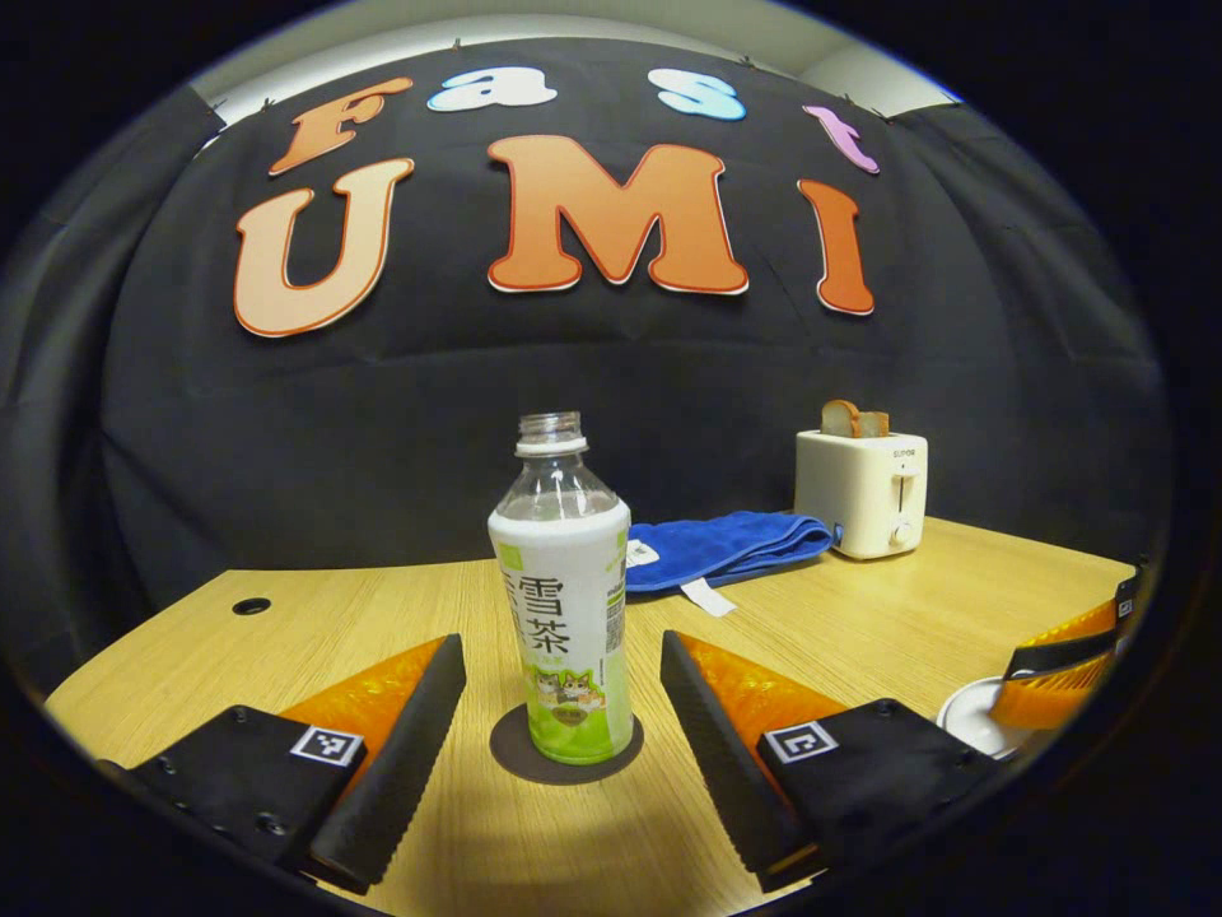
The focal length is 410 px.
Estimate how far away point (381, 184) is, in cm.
38.3
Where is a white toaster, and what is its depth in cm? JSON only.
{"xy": [861, 475], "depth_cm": 35.0}
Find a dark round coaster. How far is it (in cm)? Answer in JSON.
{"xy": [516, 753], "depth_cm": 15.7}
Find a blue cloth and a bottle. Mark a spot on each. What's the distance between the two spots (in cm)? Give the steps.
Blue cloth: pixel (726, 549), depth ≈ 39.3 cm
Bottle: pixel (561, 520), depth ≈ 13.1 cm
Difference across the image ≈ 19.2 cm
Depth difference = 39.3 - 13.1 = 26.2 cm
Straight-line distance = √(difference across the image² + depth difference²) = √(19.2² + 26.2²) = 32.5 cm
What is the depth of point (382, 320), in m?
0.412
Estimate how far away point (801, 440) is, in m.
0.493
